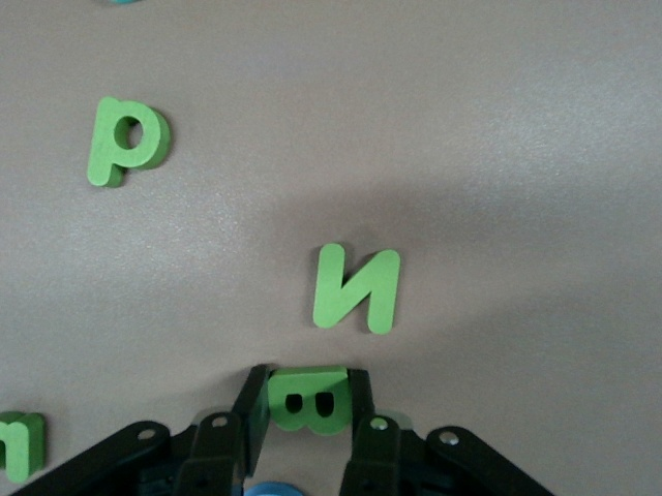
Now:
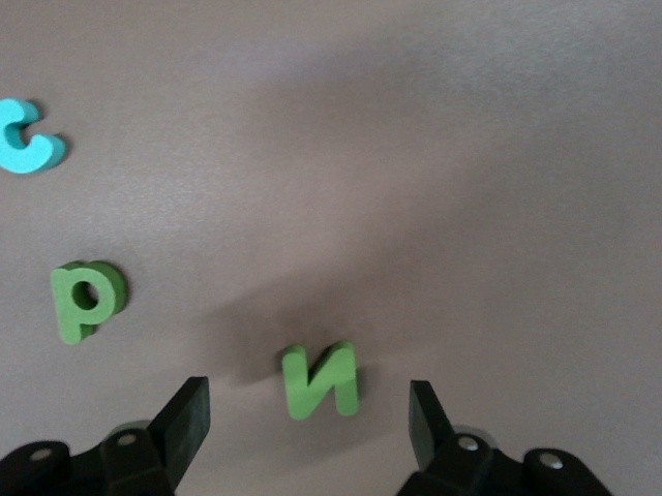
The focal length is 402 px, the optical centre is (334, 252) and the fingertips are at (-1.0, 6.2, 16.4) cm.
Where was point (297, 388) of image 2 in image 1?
[329, 288]
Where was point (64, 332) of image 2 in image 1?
[93, 168]
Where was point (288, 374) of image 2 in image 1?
[322, 268]
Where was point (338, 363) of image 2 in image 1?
[381, 266]
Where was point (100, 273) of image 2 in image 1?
[152, 111]
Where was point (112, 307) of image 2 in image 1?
[152, 152]
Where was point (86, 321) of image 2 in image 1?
[119, 162]
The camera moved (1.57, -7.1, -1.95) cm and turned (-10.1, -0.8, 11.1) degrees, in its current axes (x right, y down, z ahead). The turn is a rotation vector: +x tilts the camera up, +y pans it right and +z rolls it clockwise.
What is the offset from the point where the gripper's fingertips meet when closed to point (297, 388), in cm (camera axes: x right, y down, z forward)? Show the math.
In image 1: (329, 288)
Lens distortion: small
Corrected for the turn = (329, 288) rotated by (10.1, 0.8, -11.1) degrees = (335, 217)
Disparity in y = 217 - 388 = -171 px
Pixels from centre = 217 - 252 = -35 px
Depth = (focal length · move down - pixels from centre · move ahead) / disparity = (402 · (-7.1) - (-35) · (-1.95)) / (-171) = (-2854.2 - 68.25) / (-171) = -2922.45 / (-171) = 17.1 cm
Right of the camera = (x - centre x) · depth / focal length = (297 - 334) · 17.1 / 402 = -1.6 cm
Down from the camera = (y - centre y) · depth / focal length = (388 - 252) · 17.1 / 402 = 5.8 cm
Offset = (right, down, depth) - fingertips = (-1.6, 5.8, 17.1) - (-1.0, 6.2, 16.4) = (-0.6, -0.4, 0.7) cm
Between the fingers? maybe
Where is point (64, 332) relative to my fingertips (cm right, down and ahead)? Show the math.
In image 1: (93, 168)
Lens distortion: small
Corrected for the turn = (93, 168) rotated by (10.1, 0.8, -11.1) degrees = (71, 142)
Disparity in y = 142 - 332 = -190 px
Pixels from centre = 142 - 252 = -110 px
Depth = (focal length · move down - pixels from centre · move ahead) / disparity = (402 · (-7.1) - (-110) · (-1.95)) / (-190) = (-2854.2 - 214.5) / (-190) = -3068.7 / (-190) = 16.2 cm
Right of the camera = (x - centre x) · depth / focal length = (64 - 334) · 16.2 / 402 = -10.9 cm
Down from the camera = (y - centre y) · depth / focal length = (332 - 252) · 16.2 / 402 = 3.2 cm
Offset = (right, down, depth) - fingertips = (-10.9, 3.2, 16.2) - (-1.0, 6.2, 16.4) = (-9.9, -3.0, -0.2) cm
Between the fingers? no
